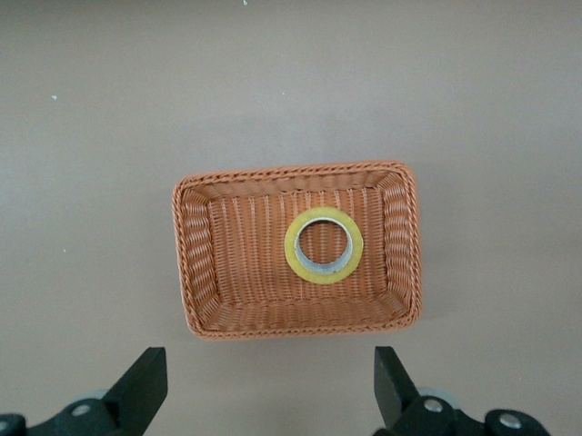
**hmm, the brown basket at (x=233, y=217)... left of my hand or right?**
left

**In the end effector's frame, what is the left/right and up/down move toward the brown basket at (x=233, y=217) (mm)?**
85 left and 35 up

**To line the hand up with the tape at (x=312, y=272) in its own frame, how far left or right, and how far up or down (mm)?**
36 right and 39 down

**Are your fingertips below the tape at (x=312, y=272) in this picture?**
yes

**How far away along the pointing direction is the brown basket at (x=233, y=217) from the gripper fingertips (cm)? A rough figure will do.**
39

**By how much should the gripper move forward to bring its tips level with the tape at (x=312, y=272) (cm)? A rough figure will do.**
34

